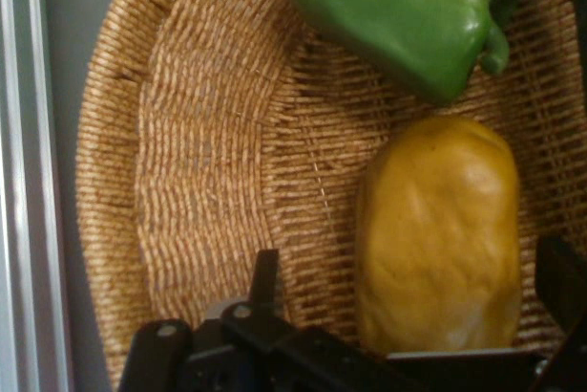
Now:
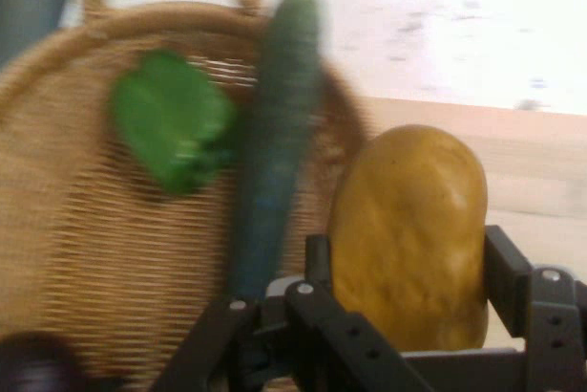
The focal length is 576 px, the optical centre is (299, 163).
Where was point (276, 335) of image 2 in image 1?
moved
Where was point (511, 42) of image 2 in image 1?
out of view
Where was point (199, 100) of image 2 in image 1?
out of view
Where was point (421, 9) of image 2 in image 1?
out of view
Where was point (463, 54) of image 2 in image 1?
out of view
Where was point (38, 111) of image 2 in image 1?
[187, 43]
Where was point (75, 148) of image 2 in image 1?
[252, 85]
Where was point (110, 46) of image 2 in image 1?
out of view
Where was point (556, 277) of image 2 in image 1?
out of view
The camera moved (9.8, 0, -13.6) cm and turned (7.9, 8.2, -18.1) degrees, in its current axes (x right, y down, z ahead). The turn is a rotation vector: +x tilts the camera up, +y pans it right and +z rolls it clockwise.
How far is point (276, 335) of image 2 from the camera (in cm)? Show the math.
Same point in image 1: it moved, so can't triangulate
Depth by eye ≈ 13.0 cm
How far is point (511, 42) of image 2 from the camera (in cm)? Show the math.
Same point in image 1: out of view, so can't triangulate
Depth by eye ≈ 39.6 cm
